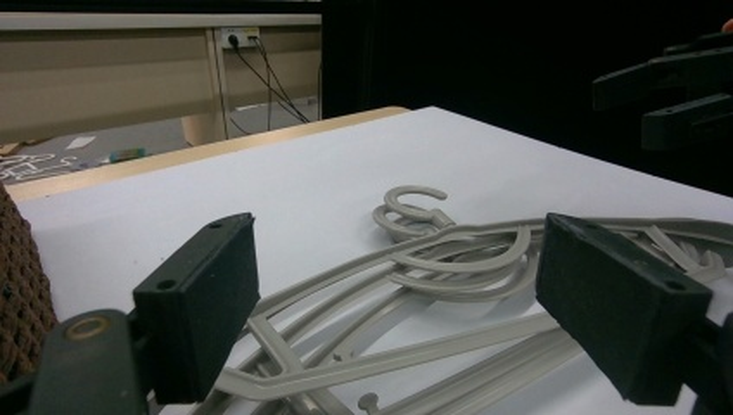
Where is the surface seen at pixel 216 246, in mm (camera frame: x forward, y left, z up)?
(78, 31, -8)

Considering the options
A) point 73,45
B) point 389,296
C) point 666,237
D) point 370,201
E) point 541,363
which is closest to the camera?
point 541,363

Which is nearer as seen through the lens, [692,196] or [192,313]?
[192,313]

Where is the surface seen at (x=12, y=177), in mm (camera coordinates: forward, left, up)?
(1799, 1709, 149)

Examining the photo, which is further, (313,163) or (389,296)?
(313,163)

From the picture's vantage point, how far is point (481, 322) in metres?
0.264

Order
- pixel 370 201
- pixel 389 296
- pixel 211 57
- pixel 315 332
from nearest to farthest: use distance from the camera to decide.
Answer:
pixel 315 332, pixel 389 296, pixel 370 201, pixel 211 57

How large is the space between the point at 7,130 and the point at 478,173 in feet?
5.427

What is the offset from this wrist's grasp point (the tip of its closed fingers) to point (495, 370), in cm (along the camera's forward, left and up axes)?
(8.8, -6.0, -8.1)

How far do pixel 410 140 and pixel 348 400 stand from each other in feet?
1.373

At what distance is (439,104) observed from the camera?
1.337 m

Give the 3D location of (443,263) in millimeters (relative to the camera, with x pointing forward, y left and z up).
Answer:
(263, -54, -39)

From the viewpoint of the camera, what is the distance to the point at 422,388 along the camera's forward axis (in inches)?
8.59

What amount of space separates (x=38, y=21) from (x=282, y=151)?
4.263 ft

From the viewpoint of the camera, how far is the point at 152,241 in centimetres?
32.3

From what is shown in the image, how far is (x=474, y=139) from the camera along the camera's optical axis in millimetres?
586

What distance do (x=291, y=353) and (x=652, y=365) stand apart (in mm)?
169

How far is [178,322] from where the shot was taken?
0.064 meters

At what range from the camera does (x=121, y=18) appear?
4.290 ft

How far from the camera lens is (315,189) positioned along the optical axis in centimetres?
42.1

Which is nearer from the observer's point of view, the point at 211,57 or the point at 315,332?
the point at 315,332

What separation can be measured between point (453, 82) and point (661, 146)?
1.113m

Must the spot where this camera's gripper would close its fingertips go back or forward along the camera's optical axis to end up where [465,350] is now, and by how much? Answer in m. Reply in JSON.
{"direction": "forward", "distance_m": 0.067}

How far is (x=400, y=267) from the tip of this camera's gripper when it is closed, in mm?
166

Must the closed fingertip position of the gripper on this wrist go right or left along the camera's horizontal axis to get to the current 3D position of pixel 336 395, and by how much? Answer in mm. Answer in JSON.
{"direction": "left", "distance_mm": 27}

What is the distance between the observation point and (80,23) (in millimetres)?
1269

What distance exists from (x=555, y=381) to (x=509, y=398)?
0.036m
